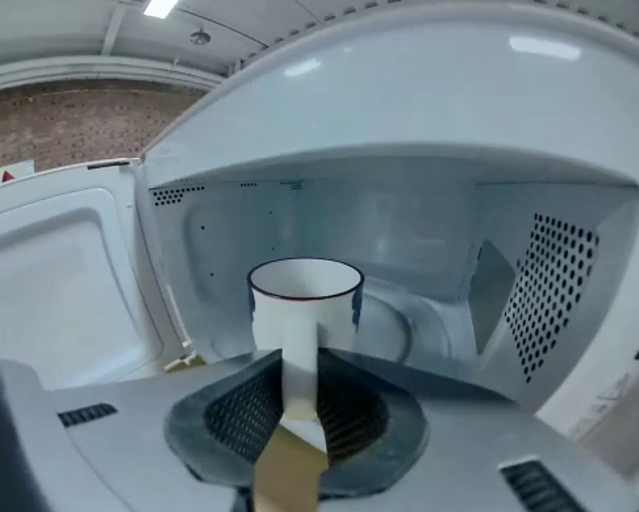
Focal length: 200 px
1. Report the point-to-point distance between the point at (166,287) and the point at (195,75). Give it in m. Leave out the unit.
3.08
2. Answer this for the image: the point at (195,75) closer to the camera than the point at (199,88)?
Yes
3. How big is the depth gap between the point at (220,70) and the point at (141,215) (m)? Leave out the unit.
1.99
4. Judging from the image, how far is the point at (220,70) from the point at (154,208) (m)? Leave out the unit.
3.68
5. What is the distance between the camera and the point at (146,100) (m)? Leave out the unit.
1.56
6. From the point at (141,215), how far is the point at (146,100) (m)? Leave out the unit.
3.05
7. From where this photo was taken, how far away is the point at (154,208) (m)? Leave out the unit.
0.17
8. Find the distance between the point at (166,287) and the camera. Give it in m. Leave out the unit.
0.20
